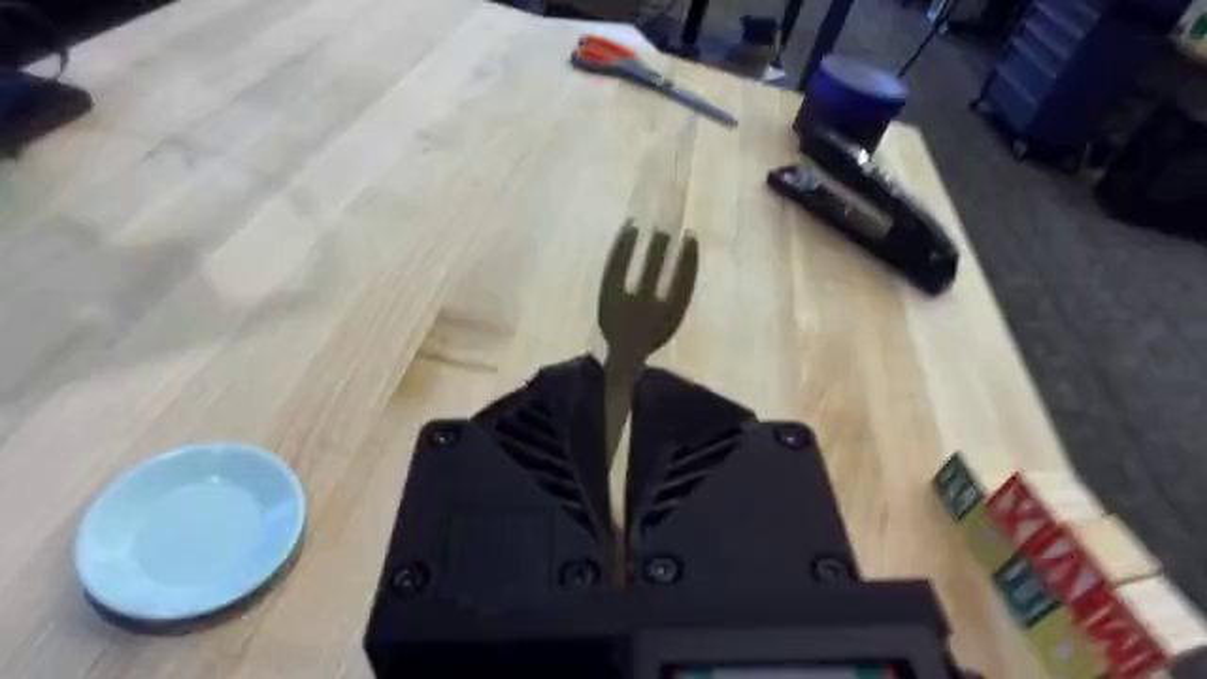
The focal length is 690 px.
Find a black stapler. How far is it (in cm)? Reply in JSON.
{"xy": [840, 187], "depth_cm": 59.8}
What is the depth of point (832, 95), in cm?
69.4
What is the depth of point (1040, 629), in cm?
33.0
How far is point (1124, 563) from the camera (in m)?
0.31
